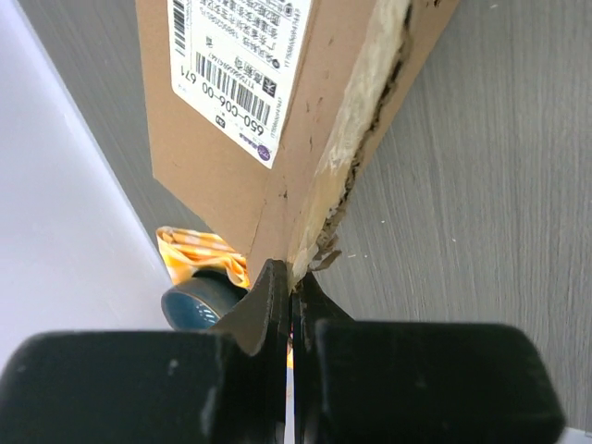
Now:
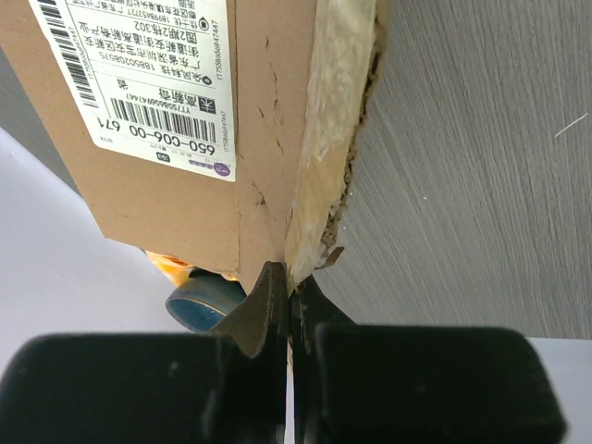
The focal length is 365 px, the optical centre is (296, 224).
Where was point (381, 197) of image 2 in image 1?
[410, 230]
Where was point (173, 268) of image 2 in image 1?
[179, 263]
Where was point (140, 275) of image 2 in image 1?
[140, 266]
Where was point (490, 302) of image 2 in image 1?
hidden
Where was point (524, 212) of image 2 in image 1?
[546, 271]
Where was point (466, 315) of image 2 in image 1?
hidden
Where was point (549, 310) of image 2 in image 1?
hidden
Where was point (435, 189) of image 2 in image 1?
[464, 231]
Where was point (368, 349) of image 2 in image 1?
on the gripper
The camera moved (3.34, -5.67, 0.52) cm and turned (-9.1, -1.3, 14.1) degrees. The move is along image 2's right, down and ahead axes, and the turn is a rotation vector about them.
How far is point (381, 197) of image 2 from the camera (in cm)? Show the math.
Match in image 1: (410, 230)
Lens distortion: small
Without the rotation = (410, 230) rotated by (9.1, 1.3, -14.1) degrees = (412, 142)
Disparity in y = 142 − 197 = -55 px
Pixels from centre = 142 − 224 = -82 px
Depth = (focal length × move down − pixels from centre × move ahead) ÷ disparity = (365 × (-5.67) − (-82) × 0.52) ÷ (-55) = (-2069.55 − (-42.64)) ÷ (-55) = -2026.91 ÷ (-55) = 36.9 cm
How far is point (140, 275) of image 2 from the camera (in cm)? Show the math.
Match in image 1: (140, 266)
Lens distortion: small
Without the rotation = (140, 266) rotated by (9.1, 1.3, -14.1) degrees = (159, 243)
Disparity in y = 243 − 275 = -32 px
Pixels from centre = 243 − 224 = 19 px
Depth = (focal length × move down − pixels from centre × move ahead) ÷ disparity = (365 × (-5.67) − 19 × 0.52) ÷ (-32) = (-2069.55 − 9.88) ÷ (-32) = -2079.43 ÷ (-32) = 65.0 cm
